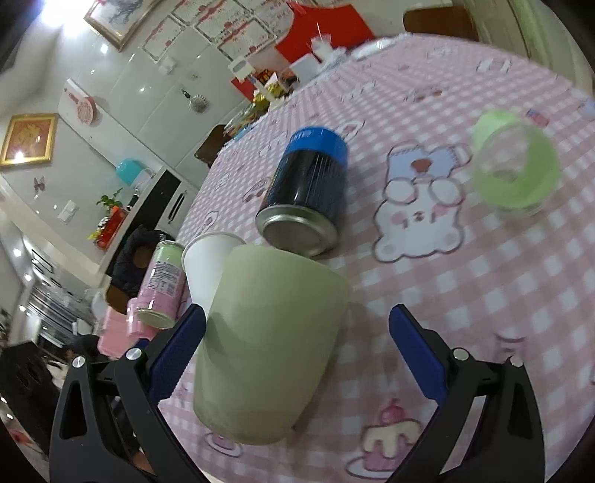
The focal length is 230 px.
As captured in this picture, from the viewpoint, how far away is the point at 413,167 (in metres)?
0.179

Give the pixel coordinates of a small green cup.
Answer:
[513,164]

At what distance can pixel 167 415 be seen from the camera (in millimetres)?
196

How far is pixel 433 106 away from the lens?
7.98 inches

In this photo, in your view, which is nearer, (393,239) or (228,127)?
(393,239)

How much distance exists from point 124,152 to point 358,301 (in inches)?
71.77

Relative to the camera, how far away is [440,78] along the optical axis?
22.2 centimetres

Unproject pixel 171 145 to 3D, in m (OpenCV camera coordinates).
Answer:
(-0.837, -0.651, 1.273)

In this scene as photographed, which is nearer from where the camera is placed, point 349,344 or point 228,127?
point 349,344

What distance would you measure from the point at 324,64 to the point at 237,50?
0.628 m

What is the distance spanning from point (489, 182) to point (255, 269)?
6.01 inches

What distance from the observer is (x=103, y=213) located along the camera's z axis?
1103 millimetres

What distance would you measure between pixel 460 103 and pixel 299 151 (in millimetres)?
202

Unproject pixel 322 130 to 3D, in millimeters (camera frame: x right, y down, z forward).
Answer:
(25, -108, 200)

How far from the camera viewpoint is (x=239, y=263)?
0.111 m

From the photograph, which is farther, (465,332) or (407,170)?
(407,170)

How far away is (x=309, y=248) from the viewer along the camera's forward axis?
0.590ft

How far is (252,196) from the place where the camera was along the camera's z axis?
1.176ft
